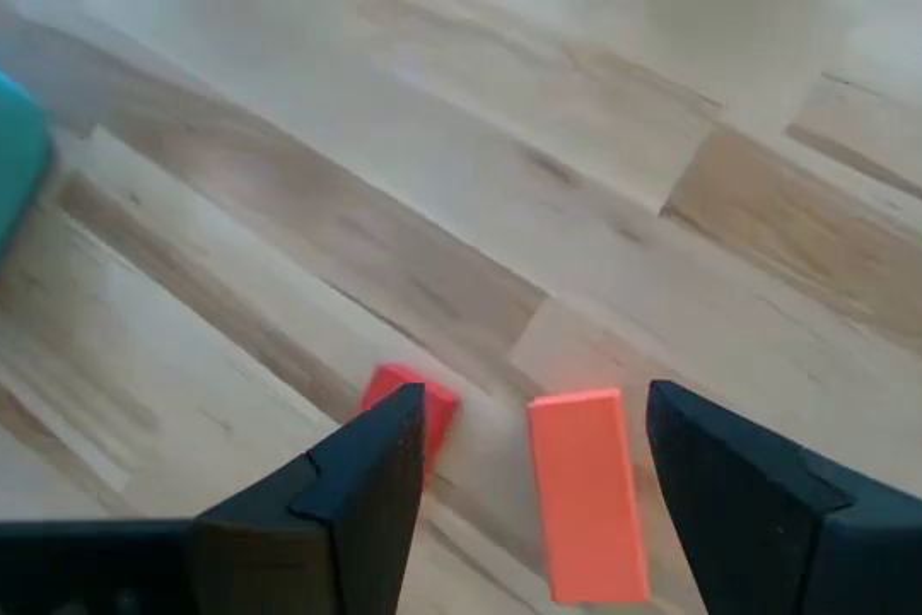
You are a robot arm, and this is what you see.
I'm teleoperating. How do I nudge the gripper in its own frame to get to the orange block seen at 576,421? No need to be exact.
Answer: Head 1 inch right, 1 inch down and 2 inches forward.
